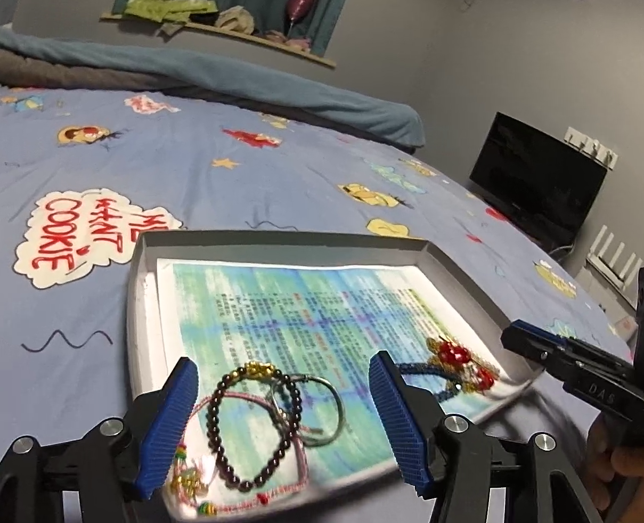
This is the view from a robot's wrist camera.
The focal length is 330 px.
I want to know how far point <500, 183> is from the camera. 1542 millimetres
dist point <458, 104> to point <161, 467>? 2432 millimetres
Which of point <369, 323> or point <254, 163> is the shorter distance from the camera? point <369, 323>
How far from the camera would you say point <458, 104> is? 1960 millimetres
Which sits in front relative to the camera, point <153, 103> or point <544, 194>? point <153, 103>
